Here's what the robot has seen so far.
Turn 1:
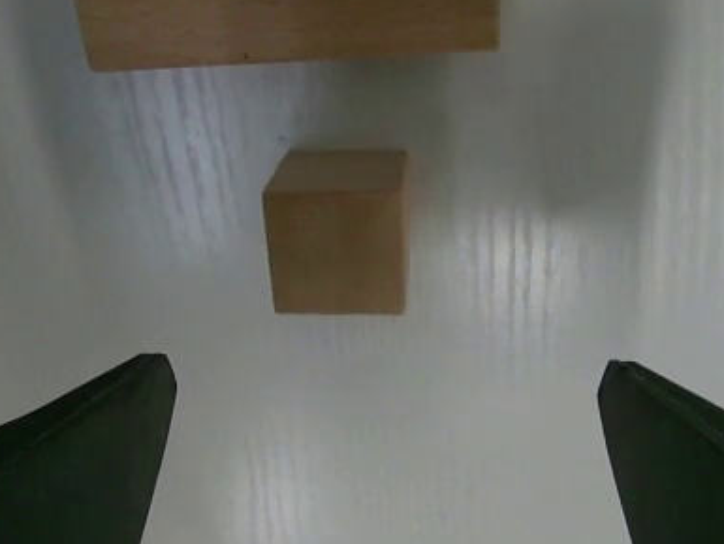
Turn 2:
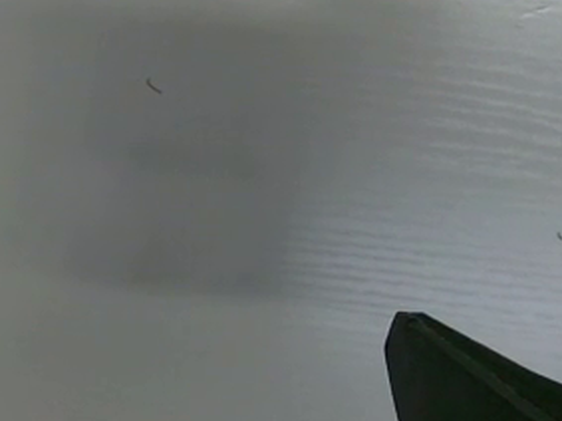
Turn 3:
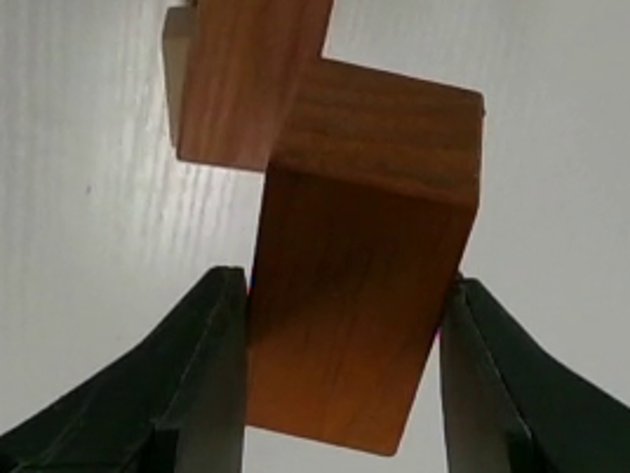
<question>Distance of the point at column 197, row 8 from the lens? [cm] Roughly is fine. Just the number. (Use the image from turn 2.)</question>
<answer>24</answer>
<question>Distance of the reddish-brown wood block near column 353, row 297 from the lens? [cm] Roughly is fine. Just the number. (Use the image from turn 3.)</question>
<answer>14</answer>
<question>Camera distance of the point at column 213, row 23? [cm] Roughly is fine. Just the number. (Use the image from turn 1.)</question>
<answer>16</answer>
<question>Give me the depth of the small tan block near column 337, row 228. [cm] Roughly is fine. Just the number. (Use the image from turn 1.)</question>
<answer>16</answer>
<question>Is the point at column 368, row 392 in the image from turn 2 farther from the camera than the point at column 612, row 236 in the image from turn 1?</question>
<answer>Yes</answer>
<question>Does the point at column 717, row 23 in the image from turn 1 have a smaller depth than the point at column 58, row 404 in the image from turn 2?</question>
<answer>Yes</answer>
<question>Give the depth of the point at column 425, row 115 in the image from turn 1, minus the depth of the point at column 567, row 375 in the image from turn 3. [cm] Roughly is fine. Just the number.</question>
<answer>7</answer>
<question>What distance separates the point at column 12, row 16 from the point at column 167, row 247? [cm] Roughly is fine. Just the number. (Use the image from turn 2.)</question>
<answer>9</answer>
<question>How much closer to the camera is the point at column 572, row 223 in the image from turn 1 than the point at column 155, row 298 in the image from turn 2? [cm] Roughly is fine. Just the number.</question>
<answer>9</answer>
